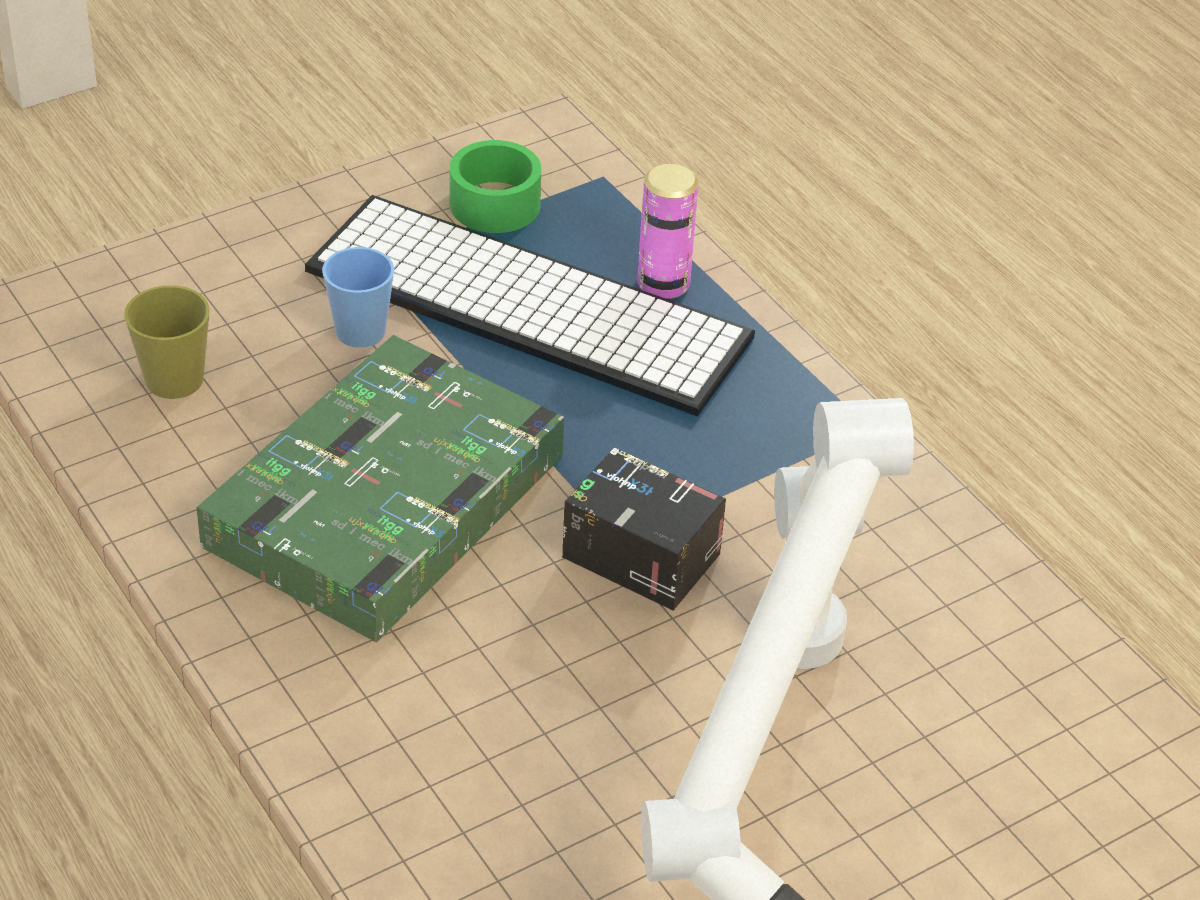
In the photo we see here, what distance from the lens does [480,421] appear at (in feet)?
7.104

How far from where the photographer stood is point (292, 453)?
212.5 cm

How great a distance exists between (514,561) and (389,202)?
0.511 metres

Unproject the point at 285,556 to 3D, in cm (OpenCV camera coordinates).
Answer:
(-26.8, 9.1, 203.7)

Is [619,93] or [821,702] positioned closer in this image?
[821,702]

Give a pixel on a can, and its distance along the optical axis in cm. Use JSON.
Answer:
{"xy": [667, 230], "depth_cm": 231.5}

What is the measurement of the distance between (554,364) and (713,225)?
160.4 centimetres

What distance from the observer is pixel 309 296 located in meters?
2.362

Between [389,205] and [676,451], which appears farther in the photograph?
[389,205]

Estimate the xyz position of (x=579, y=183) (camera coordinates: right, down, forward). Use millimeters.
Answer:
(-22, -280, 2513)

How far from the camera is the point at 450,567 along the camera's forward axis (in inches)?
82.65

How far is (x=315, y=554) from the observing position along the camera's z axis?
80.19 inches

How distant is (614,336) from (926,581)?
0.407 metres

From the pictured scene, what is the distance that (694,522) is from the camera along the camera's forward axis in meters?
2.054

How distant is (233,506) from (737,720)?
0.575m

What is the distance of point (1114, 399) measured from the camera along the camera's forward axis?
3599 millimetres

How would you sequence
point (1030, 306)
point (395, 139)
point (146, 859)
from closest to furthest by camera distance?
point (146, 859) → point (1030, 306) → point (395, 139)

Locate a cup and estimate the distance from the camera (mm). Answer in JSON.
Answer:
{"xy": [169, 338], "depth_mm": 2182}

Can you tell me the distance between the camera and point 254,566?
207.5 centimetres
